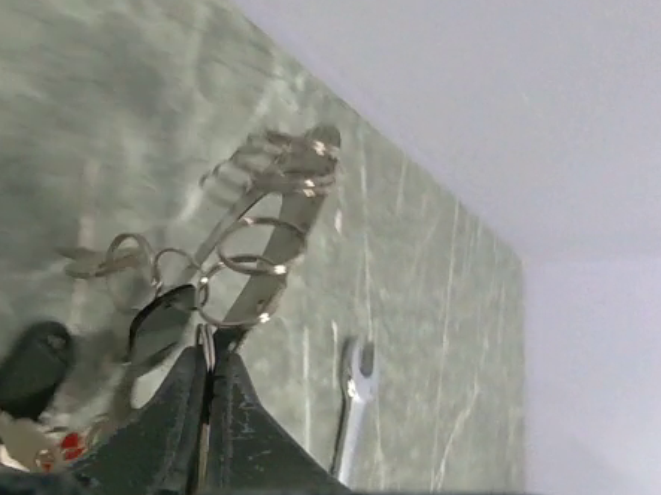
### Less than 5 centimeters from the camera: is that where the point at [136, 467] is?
no

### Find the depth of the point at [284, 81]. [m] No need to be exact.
0.40 meters

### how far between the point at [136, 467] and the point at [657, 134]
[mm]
560 millimeters

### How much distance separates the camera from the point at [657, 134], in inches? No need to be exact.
22 inches

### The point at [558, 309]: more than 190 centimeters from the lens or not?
no

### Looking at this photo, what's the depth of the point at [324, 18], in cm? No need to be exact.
37 centimeters

